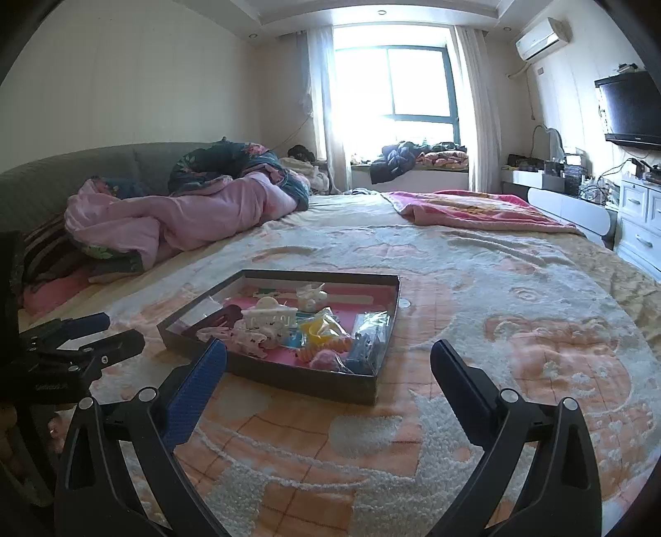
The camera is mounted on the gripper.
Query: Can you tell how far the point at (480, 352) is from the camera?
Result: 25.2 cm
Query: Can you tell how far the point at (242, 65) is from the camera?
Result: 214.2 cm
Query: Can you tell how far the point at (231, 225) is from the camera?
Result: 87.8 cm
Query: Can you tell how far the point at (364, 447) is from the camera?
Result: 16.0 cm
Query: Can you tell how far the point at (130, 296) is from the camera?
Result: 47.1 cm
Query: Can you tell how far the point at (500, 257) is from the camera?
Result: 50.5 cm
